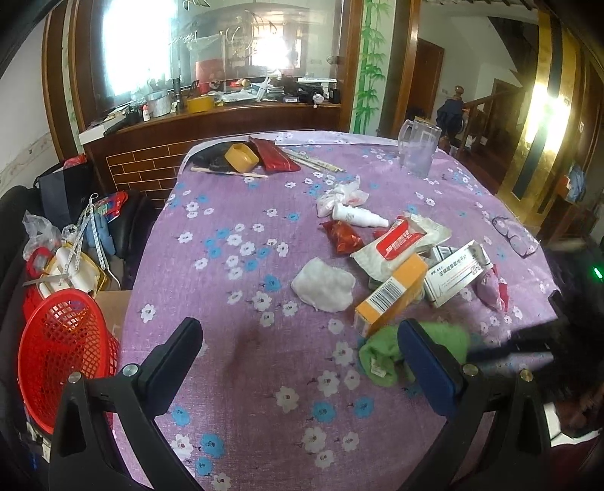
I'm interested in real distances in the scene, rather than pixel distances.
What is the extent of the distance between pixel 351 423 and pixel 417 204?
1.422 ft

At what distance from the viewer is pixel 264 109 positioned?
720 millimetres

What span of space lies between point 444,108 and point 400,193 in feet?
8.870

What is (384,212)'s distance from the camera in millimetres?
413

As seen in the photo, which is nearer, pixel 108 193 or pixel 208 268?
pixel 208 268

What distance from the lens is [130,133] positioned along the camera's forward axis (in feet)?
2.204

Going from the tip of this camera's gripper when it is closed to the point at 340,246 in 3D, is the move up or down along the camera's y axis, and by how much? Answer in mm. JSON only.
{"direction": "up", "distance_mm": 43}

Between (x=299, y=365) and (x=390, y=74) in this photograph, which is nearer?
(x=299, y=365)

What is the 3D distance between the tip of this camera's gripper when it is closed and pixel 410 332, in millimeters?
62

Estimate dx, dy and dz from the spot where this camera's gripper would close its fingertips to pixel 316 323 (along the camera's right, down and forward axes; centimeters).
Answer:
(1.8, 4.5, 12.3)

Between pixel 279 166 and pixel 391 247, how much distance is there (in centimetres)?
31.9

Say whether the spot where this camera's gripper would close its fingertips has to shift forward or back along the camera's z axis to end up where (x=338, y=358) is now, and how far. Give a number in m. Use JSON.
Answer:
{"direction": "forward", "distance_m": 0.094}

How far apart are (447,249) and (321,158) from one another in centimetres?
39.1

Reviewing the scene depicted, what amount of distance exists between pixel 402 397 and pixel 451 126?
316.7cm

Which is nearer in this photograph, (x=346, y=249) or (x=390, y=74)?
(x=346, y=249)

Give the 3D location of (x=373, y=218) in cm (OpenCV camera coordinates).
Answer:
(12.0, -5.6, 36.6)

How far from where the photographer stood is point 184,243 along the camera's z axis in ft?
1.067

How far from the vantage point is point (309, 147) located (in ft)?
2.035

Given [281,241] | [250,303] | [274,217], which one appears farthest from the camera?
[274,217]

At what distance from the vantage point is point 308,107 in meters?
0.747

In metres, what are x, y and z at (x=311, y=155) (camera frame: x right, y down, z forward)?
(0.030, -0.260, 0.581)

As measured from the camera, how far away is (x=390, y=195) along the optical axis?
462 mm

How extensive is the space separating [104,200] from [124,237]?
0.276 meters

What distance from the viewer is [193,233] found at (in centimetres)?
34.2

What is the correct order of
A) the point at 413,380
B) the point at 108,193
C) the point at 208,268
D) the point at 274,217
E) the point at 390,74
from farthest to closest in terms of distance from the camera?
the point at 108,193 → the point at 390,74 → the point at 274,217 → the point at 208,268 → the point at 413,380

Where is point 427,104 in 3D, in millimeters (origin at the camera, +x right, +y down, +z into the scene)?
(2516, -2936, 3375)

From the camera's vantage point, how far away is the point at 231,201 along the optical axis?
1.335 ft
